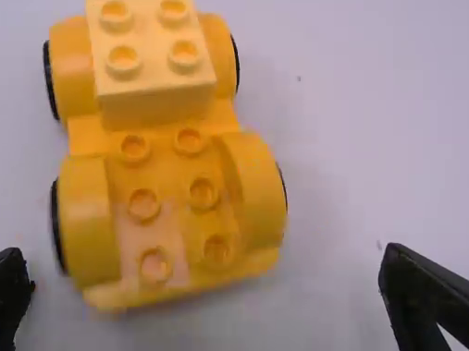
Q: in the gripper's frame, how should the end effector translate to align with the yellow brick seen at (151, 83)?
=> The offset is 0.6 inches to the left and 1.7 inches up.
